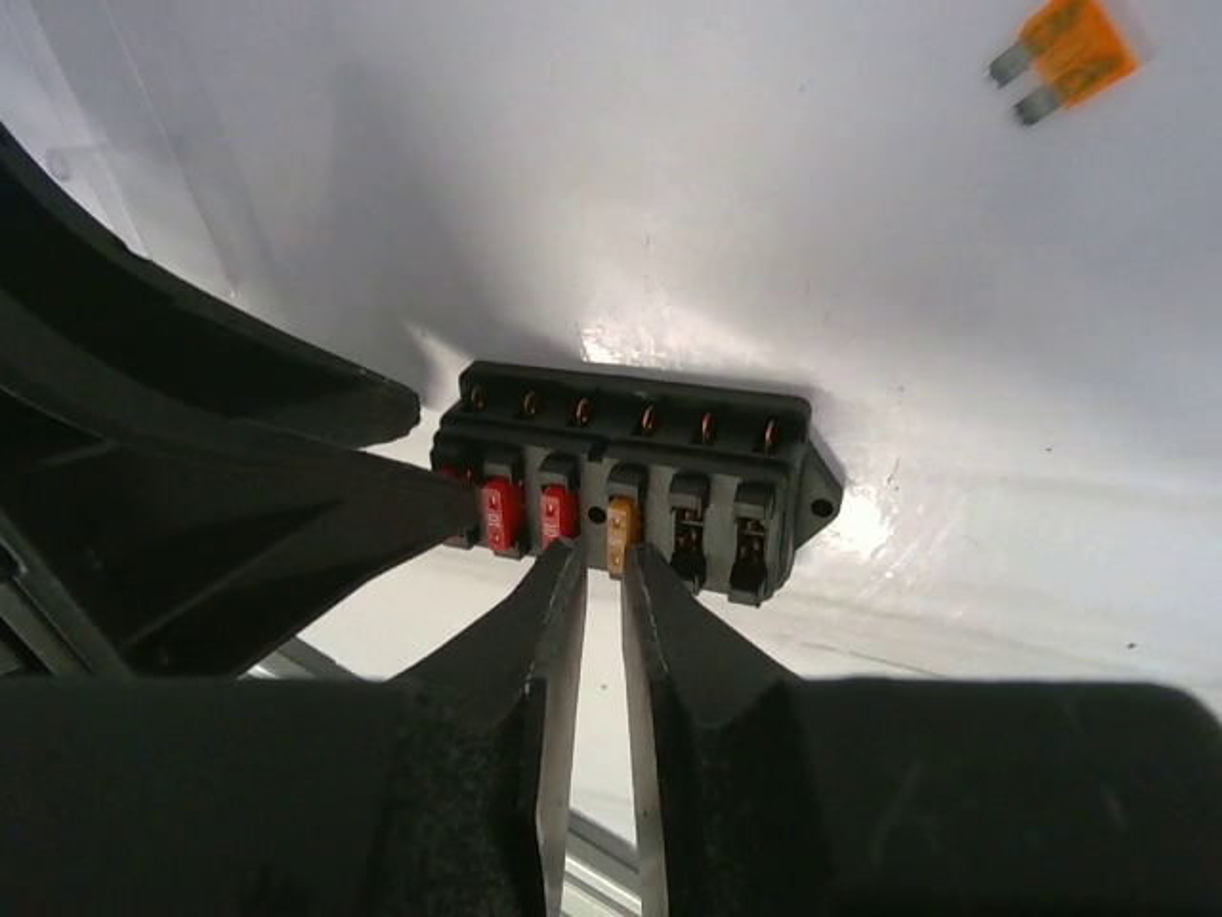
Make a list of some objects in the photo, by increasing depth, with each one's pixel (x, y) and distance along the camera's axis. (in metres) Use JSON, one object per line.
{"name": "black fuse box", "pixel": [728, 484], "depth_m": 0.181}
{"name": "red blade fuse", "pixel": [558, 505], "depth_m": 0.194}

